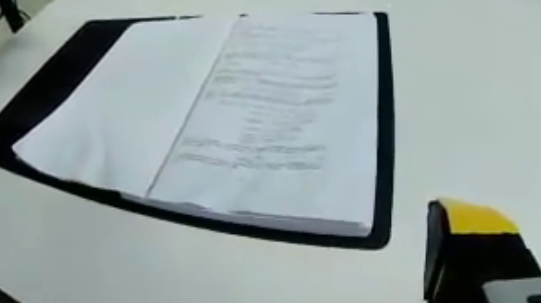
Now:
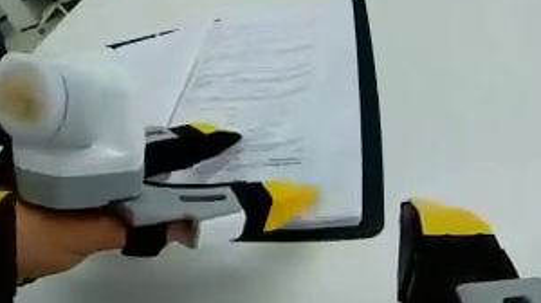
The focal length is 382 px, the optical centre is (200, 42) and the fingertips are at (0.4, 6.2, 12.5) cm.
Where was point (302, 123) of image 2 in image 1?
[323, 132]
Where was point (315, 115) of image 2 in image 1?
[336, 126]
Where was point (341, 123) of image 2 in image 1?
[359, 137]
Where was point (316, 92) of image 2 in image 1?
[338, 105]
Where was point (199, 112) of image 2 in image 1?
[220, 105]
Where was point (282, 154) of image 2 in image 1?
[302, 158]
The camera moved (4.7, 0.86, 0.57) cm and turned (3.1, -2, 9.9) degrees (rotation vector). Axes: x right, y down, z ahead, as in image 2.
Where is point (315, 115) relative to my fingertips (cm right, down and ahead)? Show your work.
In image 1: (336, 126)
Lens distortion: too large to triangulate
Depth ~ 30.0 cm
Right of the camera ~ 9.4 cm
Down from the camera ~ 6.0 cm
Offset = (right, down, depth) - fingertips = (9.4, 6.0, 30.0) - (0.4, 6.2, 12.5) = (9.0, -0.2, 17.5) cm
Between the fingers? no
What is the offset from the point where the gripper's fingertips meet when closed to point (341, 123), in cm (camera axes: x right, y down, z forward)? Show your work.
In image 1: (359, 137)
Lens distortion: too large to triangulate
Depth ~ 28.1 cm
Right of the camera ~ 11.1 cm
Down from the camera ~ 6.3 cm
Offset = (right, down, depth) - fingertips = (11.1, 6.3, 28.1) - (0.4, 6.2, 12.5) = (10.7, 0.1, 15.6) cm
Between the fingers? no
